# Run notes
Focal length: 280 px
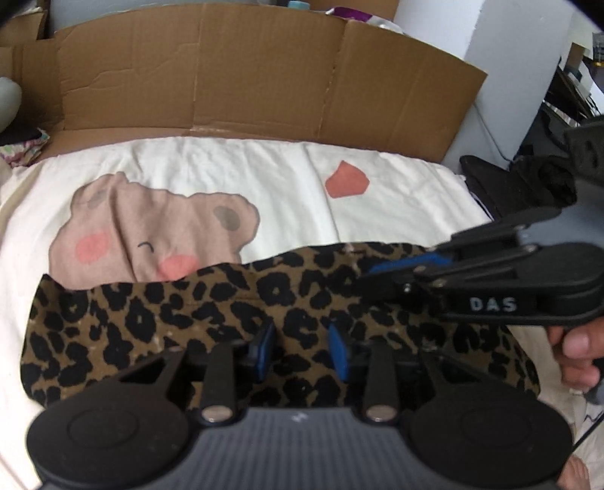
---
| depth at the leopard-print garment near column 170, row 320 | 14.7 cm |
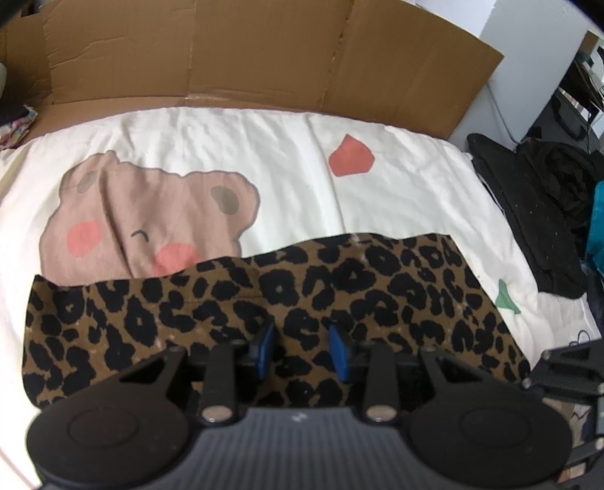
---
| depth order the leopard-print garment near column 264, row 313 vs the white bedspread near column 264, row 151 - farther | The white bedspread |
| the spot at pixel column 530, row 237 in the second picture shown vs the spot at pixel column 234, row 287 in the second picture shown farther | The spot at pixel column 530, row 237 in the second picture shown |
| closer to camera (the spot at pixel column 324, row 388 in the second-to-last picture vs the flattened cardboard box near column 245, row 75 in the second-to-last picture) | The spot at pixel column 324, row 388 in the second-to-last picture |
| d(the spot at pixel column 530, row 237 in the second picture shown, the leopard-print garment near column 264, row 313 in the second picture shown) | 35.7 cm |
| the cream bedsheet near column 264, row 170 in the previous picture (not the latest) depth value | 29.7 cm |
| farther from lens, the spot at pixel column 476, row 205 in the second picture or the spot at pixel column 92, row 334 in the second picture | The spot at pixel column 476, row 205 in the second picture |
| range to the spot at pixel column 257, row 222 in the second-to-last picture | 24.1 cm |
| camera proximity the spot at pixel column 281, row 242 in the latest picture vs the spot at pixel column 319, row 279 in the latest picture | The spot at pixel column 319, row 279 in the latest picture |
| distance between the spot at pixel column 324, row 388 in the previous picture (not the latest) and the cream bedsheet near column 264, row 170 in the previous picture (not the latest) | 24.0 cm |
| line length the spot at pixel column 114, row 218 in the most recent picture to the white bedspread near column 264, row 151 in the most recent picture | 15.9 cm |
